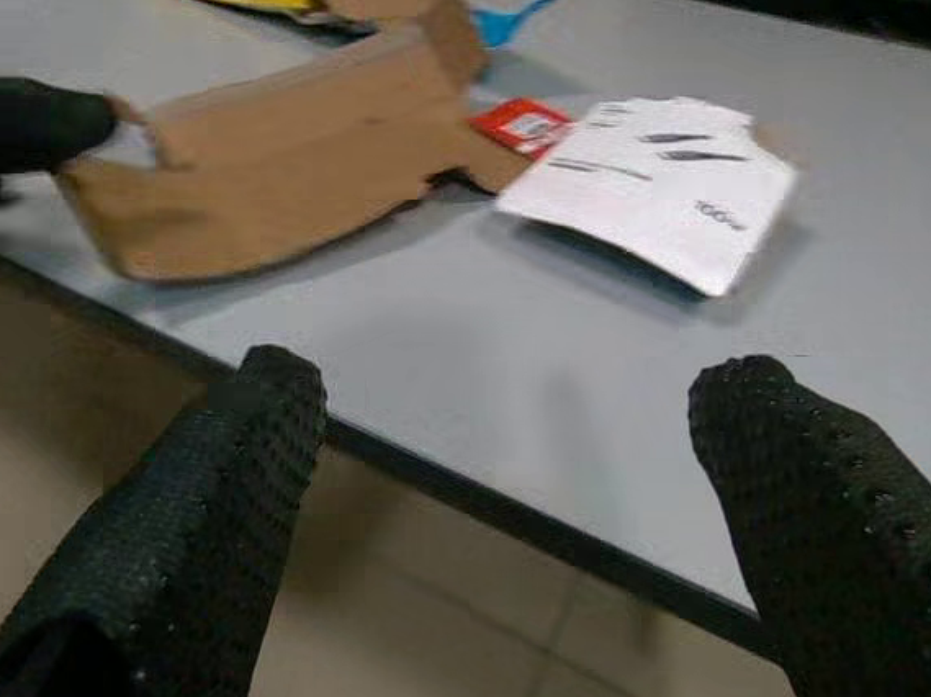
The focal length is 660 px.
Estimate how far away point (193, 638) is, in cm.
6.0
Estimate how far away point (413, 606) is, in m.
0.85
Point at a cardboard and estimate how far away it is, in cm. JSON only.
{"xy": [278, 162], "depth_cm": 30.5}
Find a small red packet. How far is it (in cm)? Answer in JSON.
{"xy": [522, 125], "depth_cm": 35.8}
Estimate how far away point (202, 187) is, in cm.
27.2
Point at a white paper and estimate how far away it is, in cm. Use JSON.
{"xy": [668, 179], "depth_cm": 28.0}
